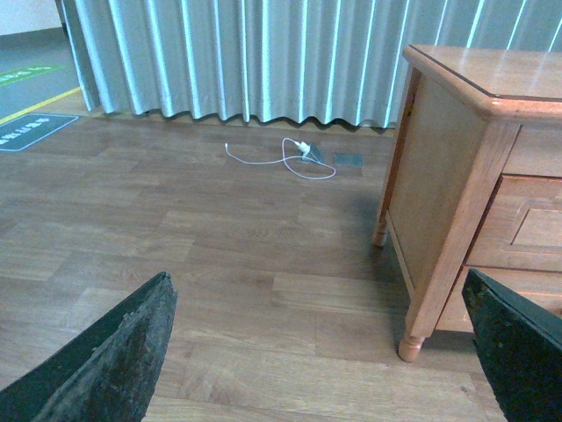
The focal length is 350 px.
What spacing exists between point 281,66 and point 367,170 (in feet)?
2.149

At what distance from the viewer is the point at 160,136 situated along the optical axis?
5.234 ft

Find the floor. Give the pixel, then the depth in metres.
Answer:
(219, 264), 0.915 metres

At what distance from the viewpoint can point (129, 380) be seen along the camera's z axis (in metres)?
0.079

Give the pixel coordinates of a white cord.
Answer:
(285, 157)

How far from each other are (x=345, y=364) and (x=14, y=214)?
1058 mm

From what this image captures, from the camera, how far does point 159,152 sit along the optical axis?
4.769 ft

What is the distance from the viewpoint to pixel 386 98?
1646 millimetres

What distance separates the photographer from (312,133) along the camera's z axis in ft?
5.581

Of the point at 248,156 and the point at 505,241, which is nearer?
the point at 505,241

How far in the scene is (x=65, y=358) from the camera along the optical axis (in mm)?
67

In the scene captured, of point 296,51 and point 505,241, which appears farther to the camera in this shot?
point 296,51

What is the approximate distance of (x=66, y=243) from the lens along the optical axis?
962 millimetres

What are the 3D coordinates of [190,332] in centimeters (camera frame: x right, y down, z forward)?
(-18.8, 24.4, 73.1)

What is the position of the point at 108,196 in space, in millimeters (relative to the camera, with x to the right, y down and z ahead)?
(-572, -65, 1159)

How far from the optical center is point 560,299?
1.772 ft

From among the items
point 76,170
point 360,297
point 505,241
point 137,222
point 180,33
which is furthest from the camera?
point 180,33

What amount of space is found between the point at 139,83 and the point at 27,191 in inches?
31.08

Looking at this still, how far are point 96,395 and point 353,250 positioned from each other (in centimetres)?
94.5
